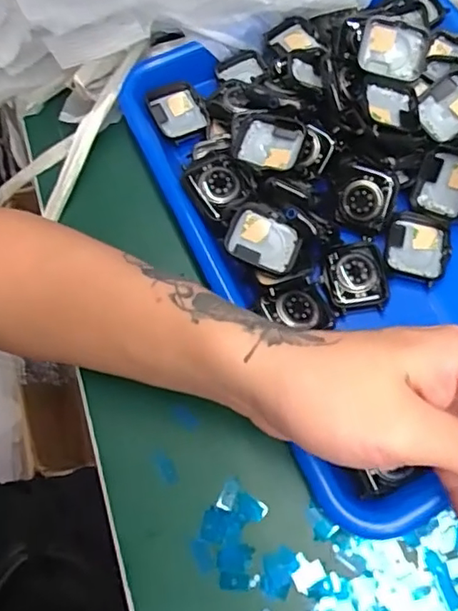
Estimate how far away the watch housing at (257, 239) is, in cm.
33.1
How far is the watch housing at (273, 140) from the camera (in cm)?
35.6
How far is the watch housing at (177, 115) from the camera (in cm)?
40.3
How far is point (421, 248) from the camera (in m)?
0.339
